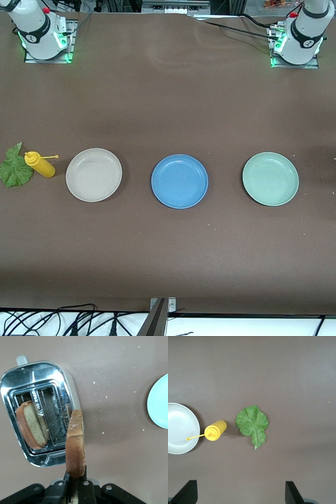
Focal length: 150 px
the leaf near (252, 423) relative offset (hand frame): 1.5 centimetres right / 3.6 centimetres up / 41.1 centimetres forward
